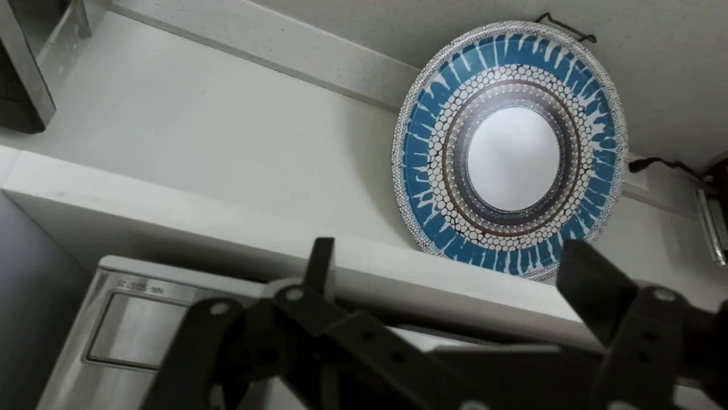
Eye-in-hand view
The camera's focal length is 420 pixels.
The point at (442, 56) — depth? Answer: 0.668 metres
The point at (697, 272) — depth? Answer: 0.926 metres
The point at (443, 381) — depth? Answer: 0.075 metres
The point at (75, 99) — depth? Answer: 0.579 metres
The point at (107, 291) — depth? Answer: 0.187 metres
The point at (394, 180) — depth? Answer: 0.668 metres
